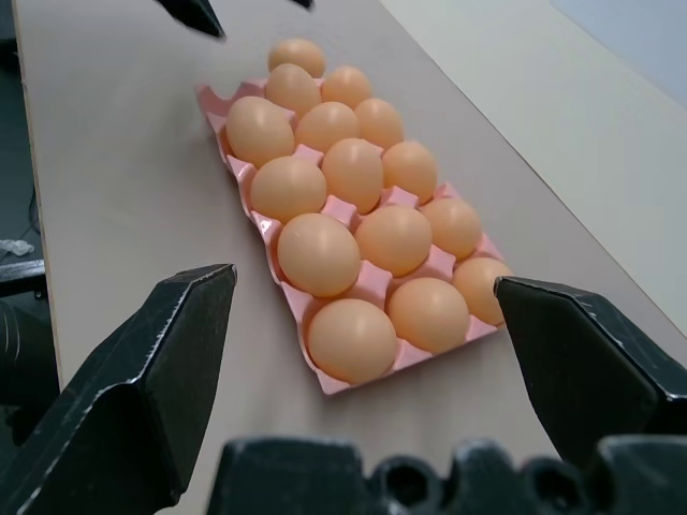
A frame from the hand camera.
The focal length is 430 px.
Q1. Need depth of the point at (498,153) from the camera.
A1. The camera is 0.396 meters from the point at (498,153).

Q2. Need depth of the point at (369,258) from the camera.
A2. The camera is 0.231 meters from the point at (369,258).

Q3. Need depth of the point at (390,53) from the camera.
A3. The camera is 0.473 meters from the point at (390,53).

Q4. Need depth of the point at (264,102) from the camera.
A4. The camera is 0.275 meters from the point at (264,102).

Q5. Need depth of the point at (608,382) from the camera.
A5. The camera is 0.065 meters from the point at (608,382).

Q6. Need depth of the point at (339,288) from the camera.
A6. The camera is 0.213 meters from the point at (339,288).

